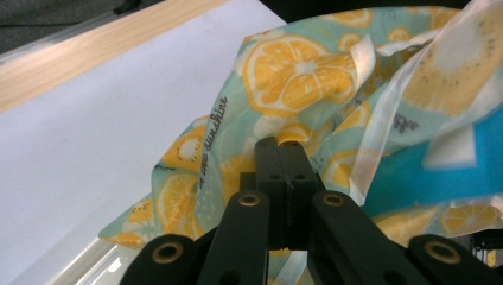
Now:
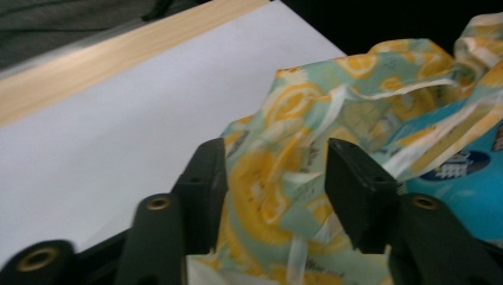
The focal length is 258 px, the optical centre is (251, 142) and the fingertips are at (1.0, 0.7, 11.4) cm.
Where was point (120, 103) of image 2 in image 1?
[86, 104]
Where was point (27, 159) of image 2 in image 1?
out of view
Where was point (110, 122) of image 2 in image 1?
[77, 124]
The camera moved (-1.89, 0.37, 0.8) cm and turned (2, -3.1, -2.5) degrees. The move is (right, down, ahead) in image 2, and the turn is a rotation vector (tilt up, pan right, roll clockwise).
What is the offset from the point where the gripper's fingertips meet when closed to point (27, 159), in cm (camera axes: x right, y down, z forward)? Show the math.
In image 1: out of view, so can't triangulate
Depth ≈ 24.8 cm
Right of the camera ≈ -21.7 cm
Down from the camera ≈ 1.6 cm
From the fingertips = (right, down, depth) - fingertips = (-21.7, 1.6, 24.8) - (1.0, 0.7, 11.4) = (-22.7, 0.9, 13.4) cm
Between the fingers? no
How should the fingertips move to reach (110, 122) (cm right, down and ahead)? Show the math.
In image 1: (77, 124)
Lens distortion: small, but the point shifts too little to triangulate reliably
Depth ≈ 28.8 cm
Right of the camera = (x - centre x) × depth / focal length = (110 - 251) × 28.8 / 258 = -15.7 cm
Down from the camera = (y - centre y) × depth / focal length = (122 - 142) × 28.8 / 258 = -2.2 cm
From the fingertips = (right, down, depth) - fingertips = (-15.7, -2.2, 28.8) - (1.0, 0.7, 11.4) = (-16.7, -2.9, 17.4) cm
Between the fingers? no
